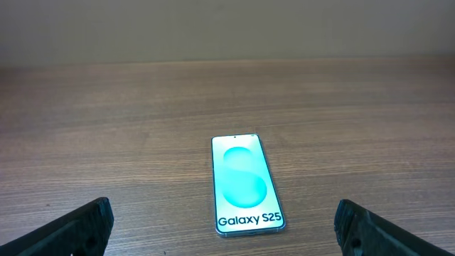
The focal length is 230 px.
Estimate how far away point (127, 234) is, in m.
0.226
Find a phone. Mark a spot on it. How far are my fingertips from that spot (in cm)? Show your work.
Where the fingertips would meet: at (225, 210), depth ≈ 9.5 cm
Phone: at (249, 212), depth ≈ 23.6 cm
Ahead = object depth - fingertip depth = 23.6 - 9.5 = 14.1 cm
Right of the fingertips ≈ 2.3 cm
Down from the fingertips ≈ 5.2 cm
Total distance = sqrt(ahead^2 + right^2 + down^2) = sqrt(14.1^2 + 2.3^2 + 5.2^2) = 15.2 cm
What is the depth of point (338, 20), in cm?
54.4
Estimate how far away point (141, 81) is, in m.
0.480
